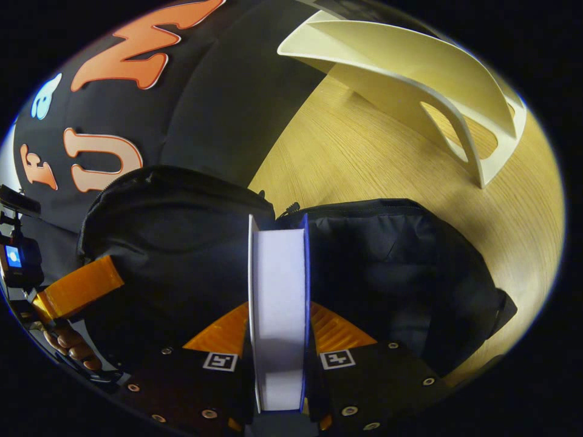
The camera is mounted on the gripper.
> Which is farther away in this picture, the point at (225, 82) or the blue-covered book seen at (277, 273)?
the point at (225, 82)
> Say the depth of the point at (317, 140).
approx. 0.371 m
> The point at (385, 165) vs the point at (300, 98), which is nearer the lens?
the point at (385, 165)
